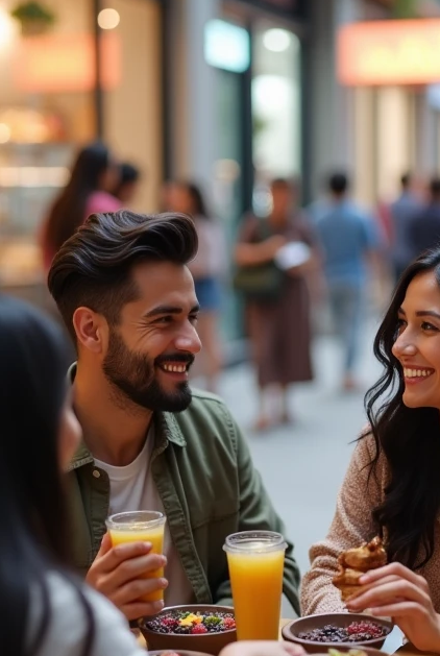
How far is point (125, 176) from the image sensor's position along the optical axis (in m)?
7.99

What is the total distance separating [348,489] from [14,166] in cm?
689

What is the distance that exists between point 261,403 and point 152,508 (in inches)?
287

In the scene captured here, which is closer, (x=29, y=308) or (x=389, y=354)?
(x=29, y=308)

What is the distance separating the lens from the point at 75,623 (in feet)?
5.57

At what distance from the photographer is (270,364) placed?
10.3m

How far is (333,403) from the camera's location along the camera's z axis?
1181 cm

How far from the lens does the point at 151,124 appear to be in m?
11.9

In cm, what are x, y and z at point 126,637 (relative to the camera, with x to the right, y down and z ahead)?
(-12, 41, 176)

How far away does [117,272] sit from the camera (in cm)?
308

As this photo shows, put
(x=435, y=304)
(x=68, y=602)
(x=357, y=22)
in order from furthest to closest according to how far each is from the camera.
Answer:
(x=357, y=22) → (x=435, y=304) → (x=68, y=602)

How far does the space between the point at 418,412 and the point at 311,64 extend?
46.7 feet

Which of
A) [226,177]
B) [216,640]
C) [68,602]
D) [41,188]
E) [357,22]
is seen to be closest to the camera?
[68,602]

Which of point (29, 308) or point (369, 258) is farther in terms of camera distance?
point (369, 258)

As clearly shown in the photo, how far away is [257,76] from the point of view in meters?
14.8

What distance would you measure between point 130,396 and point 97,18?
8.17 metres

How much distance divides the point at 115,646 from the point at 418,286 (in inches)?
57.3

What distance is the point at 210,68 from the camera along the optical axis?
12.5 meters

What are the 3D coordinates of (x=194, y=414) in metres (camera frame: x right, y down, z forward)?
(-0.06, 0.21, 3.23)

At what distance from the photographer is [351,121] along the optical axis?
58.1ft

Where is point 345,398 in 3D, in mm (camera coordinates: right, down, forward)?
(1135, 641, 12075)

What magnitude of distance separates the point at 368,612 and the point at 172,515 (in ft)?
2.30

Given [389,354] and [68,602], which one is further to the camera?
[389,354]
